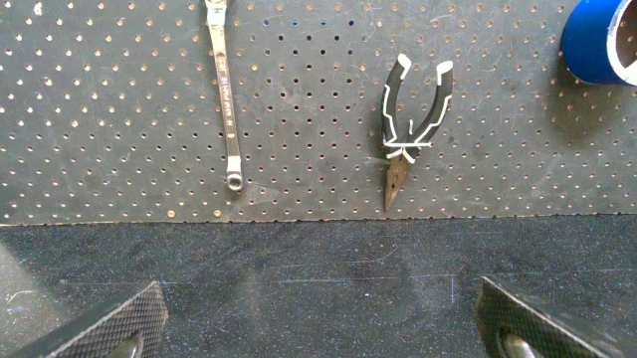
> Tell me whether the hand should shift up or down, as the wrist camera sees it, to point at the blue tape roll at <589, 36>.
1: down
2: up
2
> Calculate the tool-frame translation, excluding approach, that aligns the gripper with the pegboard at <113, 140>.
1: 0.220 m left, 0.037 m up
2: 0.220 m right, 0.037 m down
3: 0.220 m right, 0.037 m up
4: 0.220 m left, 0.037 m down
4
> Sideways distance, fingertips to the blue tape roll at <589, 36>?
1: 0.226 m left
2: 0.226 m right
2
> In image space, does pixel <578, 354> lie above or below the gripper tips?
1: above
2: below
2
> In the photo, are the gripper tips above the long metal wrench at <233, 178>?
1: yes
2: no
2
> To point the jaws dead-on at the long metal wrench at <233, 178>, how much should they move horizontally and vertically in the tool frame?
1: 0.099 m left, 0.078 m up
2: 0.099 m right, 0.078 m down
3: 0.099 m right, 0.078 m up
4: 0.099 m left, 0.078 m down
4
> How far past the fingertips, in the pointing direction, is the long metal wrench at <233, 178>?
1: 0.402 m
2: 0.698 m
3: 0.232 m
3
